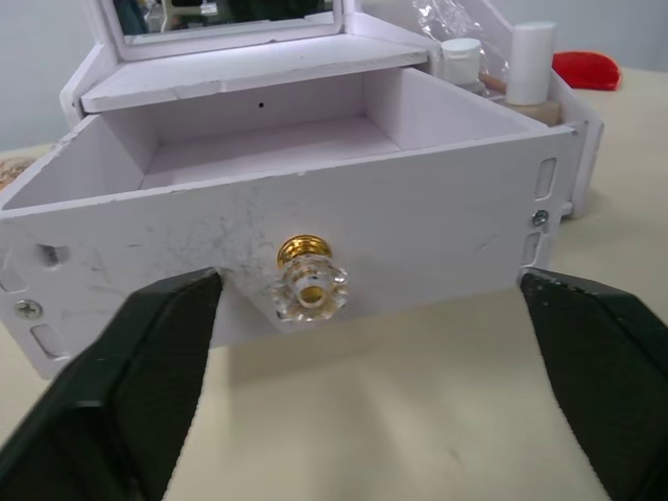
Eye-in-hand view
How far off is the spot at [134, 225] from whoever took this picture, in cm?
9.7 cm
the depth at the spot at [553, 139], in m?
0.104 m
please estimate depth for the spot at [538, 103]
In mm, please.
273 mm
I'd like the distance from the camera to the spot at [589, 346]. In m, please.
0.073 m
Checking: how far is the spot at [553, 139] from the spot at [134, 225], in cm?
10.7 cm
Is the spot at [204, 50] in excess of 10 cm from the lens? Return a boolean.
true
